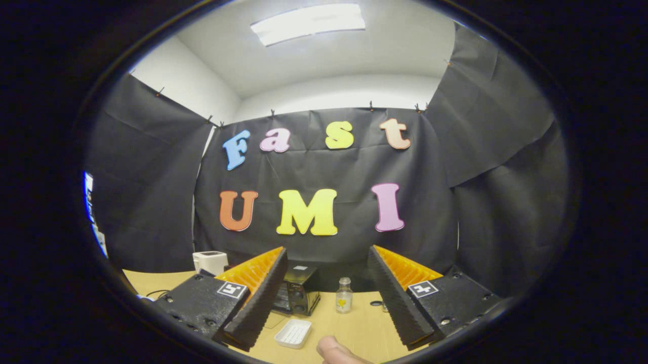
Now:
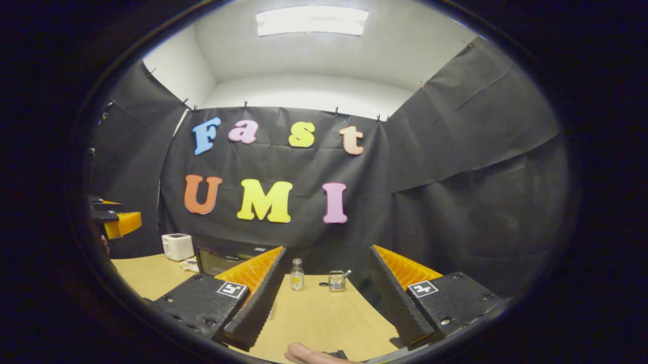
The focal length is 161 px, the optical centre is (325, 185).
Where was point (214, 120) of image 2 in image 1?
[243, 133]
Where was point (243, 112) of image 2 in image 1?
[272, 121]
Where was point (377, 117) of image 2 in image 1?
[416, 106]
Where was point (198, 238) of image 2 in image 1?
[235, 257]
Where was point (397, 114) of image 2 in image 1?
[435, 99]
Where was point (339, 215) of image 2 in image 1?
[394, 221]
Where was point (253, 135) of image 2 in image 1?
[286, 142]
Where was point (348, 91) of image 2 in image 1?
[377, 87]
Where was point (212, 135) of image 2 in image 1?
[243, 149]
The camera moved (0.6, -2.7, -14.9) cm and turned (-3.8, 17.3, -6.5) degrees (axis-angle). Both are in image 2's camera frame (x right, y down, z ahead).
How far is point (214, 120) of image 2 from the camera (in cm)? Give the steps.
Same point in image 1: (243, 133)
Lens distortion: too large to triangulate
Depth ≈ 100.6 cm
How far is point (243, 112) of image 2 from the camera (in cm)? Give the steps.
Same point in image 1: (272, 121)
Lens distortion: too large to triangulate
Depth ≈ 110.8 cm
